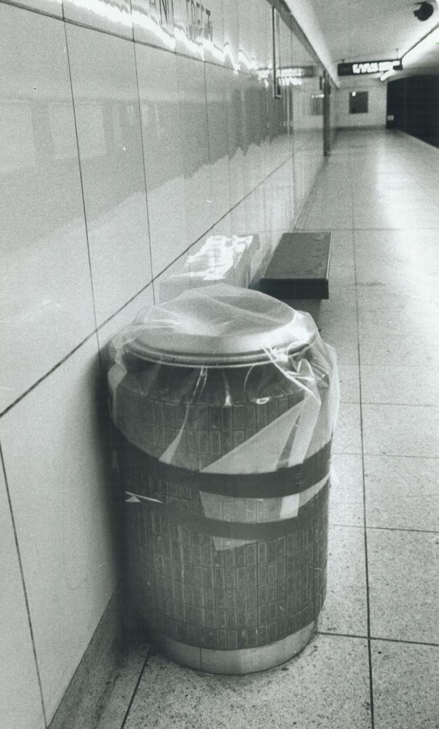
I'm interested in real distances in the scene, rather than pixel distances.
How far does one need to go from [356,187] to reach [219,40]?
9952 millimetres

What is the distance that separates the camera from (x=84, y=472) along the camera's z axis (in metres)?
1.80

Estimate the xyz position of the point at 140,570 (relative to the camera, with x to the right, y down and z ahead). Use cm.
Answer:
(-22, 58, 193)

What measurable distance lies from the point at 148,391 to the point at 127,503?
0.37 metres

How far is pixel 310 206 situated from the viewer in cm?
1080

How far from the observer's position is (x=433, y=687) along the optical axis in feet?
6.20

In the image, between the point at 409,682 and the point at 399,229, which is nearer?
the point at 409,682

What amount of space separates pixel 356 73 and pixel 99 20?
887 inches

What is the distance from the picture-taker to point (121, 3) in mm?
1999

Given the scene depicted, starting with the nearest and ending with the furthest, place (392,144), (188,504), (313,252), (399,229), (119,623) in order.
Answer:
(188,504), (119,623), (313,252), (399,229), (392,144)

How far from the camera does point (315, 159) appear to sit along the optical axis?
13.9 metres

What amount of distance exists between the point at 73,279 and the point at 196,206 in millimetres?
1413

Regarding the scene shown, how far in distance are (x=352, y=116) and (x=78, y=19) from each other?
4262 centimetres

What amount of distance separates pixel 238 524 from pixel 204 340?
48cm

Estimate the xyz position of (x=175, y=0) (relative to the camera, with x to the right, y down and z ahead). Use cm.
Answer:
(-16, -136, 255)

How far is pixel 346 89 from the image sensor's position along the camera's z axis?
40406 millimetres

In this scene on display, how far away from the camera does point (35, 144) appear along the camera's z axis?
1468 mm

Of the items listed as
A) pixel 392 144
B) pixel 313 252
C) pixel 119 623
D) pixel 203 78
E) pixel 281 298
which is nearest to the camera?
pixel 119 623

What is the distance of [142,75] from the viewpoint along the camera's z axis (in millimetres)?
2211

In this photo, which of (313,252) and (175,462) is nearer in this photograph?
(175,462)

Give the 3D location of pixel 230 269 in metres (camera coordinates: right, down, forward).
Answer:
(0.06, -0.52, 3.73)

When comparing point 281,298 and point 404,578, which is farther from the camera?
point 281,298

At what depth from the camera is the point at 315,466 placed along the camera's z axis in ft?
6.02
